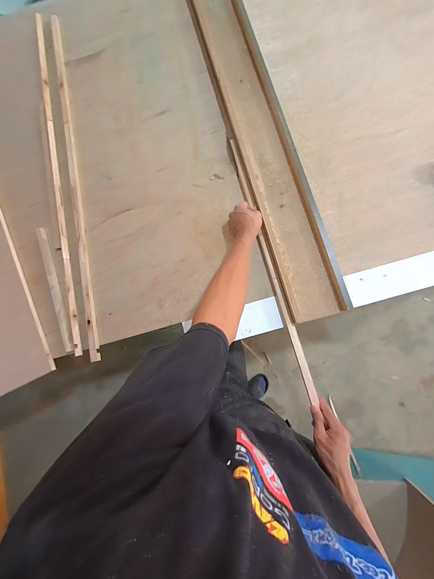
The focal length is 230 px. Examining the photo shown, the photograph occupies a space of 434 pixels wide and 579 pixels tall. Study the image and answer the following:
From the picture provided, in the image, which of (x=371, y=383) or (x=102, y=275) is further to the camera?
(x=371, y=383)

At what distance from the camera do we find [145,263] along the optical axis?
65.4 centimetres

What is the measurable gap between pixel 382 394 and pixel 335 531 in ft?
4.344

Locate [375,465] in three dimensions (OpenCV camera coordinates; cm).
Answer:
(84.3, 93.6, 123.6)

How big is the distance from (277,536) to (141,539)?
0.418 ft

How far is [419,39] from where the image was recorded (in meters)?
0.637

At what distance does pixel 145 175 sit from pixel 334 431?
806 millimetres

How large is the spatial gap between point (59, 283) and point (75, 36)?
80.8 cm

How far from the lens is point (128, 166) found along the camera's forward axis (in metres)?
0.685

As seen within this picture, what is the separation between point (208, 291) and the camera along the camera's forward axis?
399 mm

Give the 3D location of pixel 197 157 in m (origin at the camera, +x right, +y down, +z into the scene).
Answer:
(-0.057, -0.383, 0.676)

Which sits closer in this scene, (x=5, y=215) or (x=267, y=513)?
(x=267, y=513)

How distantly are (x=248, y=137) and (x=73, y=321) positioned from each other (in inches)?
27.50

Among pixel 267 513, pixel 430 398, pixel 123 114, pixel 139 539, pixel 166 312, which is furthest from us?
pixel 430 398

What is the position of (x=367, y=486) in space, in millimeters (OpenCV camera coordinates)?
(795, 1035, 1222)

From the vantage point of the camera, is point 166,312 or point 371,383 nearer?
point 166,312

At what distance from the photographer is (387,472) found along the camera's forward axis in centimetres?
121.7

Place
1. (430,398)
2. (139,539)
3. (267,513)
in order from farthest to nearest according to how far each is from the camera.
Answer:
(430,398) > (267,513) > (139,539)

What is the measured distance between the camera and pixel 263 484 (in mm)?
235

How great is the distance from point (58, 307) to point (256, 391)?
1066 mm

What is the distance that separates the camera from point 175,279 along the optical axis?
0.642m

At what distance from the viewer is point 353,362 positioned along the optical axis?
4.361 feet

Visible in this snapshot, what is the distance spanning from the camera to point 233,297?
0.393m
